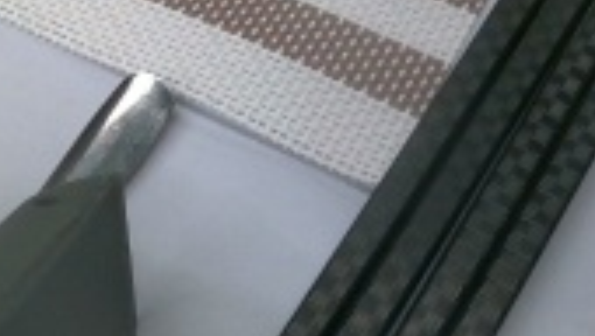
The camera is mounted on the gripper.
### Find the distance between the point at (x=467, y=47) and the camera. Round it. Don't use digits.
five inches

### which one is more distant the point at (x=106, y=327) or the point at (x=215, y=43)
the point at (x=215, y=43)

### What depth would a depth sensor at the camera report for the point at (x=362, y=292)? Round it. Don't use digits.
four inches

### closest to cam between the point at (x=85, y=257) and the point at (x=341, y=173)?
the point at (x=85, y=257)

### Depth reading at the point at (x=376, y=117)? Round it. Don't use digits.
five inches

